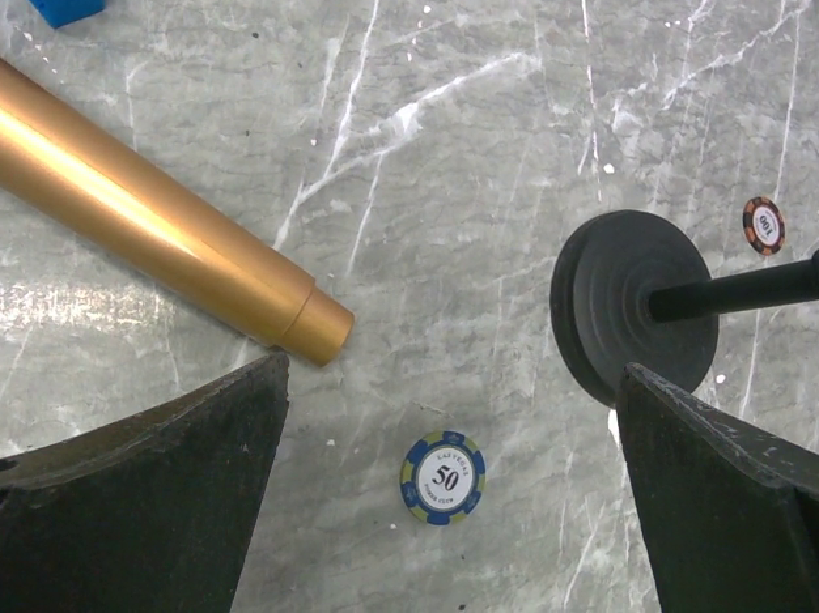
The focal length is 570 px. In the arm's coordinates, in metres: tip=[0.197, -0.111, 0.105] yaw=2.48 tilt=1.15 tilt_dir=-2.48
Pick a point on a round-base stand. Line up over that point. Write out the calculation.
Round-base stand: pixel (635, 306)
Where the gripper would land: (344, 384)
Error right in the picture ≈ 0.142 m
Error up in the picture ≈ 0.044 m
Picture right, in the arm's axes = (cos(yaw), sin(yaw)) = (cos(2.48), sin(2.48)) = (-0.789, 0.614)
Picture up, in the arm's axes = (-sin(yaw), cos(yaw)) = (-0.614, -0.789)
Move = error right × picture right + error up × picture up = 0.142 × (-0.789, 0.614) + 0.044 × (-0.614, -0.789) = (-0.139, 0.052) m
New position = tip + move = (0.197, -0.111) + (-0.139, 0.052) = (0.058, -0.059) m
Distance to move = √((-0.139)² + 0.052²) = 0.148 m
Lined up before moving (within 0.02 m)? 0.148 ≥ 0.02, so no
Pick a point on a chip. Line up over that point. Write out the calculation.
Chip: pixel (442, 477)
Where the gripper would land: (344, 384)
Error right in the picture ≈ 0.044 m
Error up in the picture ≈ -0.039 m
Picture right, in the arm's axes = (cos(yaw), sin(yaw)) = (cos(2.48), sin(2.48)) = (-0.789, 0.614)
Picture up, in the arm's axes = (-sin(yaw), cos(yaw)) = (-0.614, -0.789)
Move = error right × picture right + error up × picture up = 0.044 × (-0.789, 0.614) + (-0.039) × (-0.614, -0.789) = (-0.011, 0.058) m
New position = tip + move = (0.197, -0.111) + (-0.011, 0.058) = (0.186, -0.053) m
Distance to move = √((-0.011)² + 0.058²) = 0.059 m
Lined up before moving (within 0.02 m)? 0.059 ≥ 0.02, so no
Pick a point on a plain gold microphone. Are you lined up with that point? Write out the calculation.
Plain gold microphone: pixel (118, 182)
Where the gripper would land: (344, 384)
Error right in the picture ≈ -0.086 m
Error up in the picture ≈ 0.058 m
Picture right, in the arm's axes = (cos(yaw), sin(yaw)) = (cos(2.48), sin(2.48)) = (-0.789, 0.614)
Picture up, in the arm's axes = (-sin(yaw), cos(yaw)) = (-0.614, -0.789)
Move = error right × picture right + error up × picture up = -0.086 × (-0.789, 0.614) + 0.058 × (-0.614, -0.789) = (0.032, -0.099) m
New position = tip + move = (0.197, -0.111) + (0.032, -0.099) = (0.229, -0.210) m
Distance to move = √(0.032² + (-0.099)²) = 0.104 m
Lined up (within 0.02 m)? 0.104 ≥ 0.02, so no
